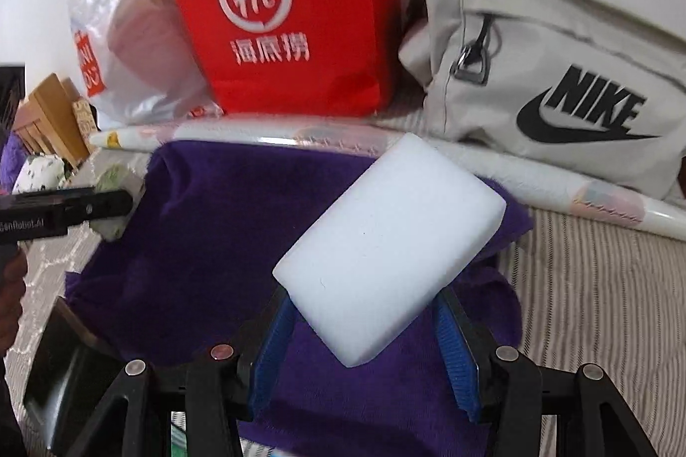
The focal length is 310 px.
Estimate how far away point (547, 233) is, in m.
0.226
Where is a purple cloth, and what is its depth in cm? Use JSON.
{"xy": [166, 293], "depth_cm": 21.2}
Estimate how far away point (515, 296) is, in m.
0.157
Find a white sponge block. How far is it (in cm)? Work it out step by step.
Pixel: (415, 219)
Edges: (311, 325), (463, 169)
Size in pixels = √((463 - 311)² + (325 - 169)²) = 218 px
True size ≈ 7.9 cm
Distance = focal length · true size / size in pixels = 310 · 7.9 / 218 = 11.2 cm
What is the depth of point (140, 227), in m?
0.245
